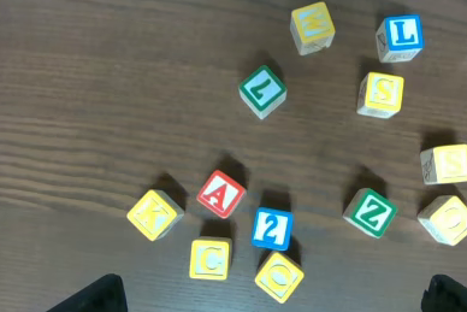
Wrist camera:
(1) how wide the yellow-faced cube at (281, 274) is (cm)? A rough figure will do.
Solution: 3cm
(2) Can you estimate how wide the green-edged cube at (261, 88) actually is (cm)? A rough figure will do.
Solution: 3cm
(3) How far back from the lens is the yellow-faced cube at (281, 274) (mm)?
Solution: 309mm
